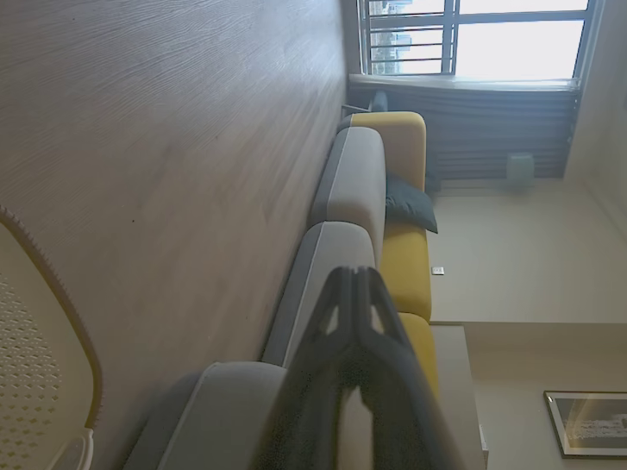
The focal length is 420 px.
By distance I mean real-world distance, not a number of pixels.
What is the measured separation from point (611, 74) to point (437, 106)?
1.538 m

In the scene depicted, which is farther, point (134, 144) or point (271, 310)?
point (271, 310)

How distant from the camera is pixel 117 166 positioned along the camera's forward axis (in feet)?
2.606

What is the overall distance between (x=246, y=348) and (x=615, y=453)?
7.380 feet

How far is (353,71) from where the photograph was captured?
376.5 cm

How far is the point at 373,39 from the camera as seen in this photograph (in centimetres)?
375.5

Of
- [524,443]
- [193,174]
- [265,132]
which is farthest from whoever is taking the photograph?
[524,443]

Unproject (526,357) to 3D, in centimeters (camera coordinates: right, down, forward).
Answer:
(144.1, 83.9, 272.8)

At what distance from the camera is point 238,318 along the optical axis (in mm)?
1322

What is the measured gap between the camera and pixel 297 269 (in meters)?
1.791

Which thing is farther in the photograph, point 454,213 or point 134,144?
point 454,213

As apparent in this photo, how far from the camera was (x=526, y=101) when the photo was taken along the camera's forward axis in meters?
3.622

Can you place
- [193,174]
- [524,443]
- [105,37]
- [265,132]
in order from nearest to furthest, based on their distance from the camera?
[105,37] → [193,174] → [265,132] → [524,443]

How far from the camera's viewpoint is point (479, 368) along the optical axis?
2.696 meters

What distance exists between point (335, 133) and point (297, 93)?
1.059 metres

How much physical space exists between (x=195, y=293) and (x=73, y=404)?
0.563 m

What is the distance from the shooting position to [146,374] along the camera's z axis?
0.872m

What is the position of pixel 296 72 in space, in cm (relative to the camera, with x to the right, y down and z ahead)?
(-8.2, -77.4, 202.6)

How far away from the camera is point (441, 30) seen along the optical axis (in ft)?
11.928

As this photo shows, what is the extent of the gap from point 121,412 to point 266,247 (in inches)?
33.66

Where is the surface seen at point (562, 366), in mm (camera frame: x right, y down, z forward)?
(1658, 883, 2645)

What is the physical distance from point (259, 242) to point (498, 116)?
314.4cm

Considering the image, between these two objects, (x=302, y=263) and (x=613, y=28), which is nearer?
(x=302, y=263)
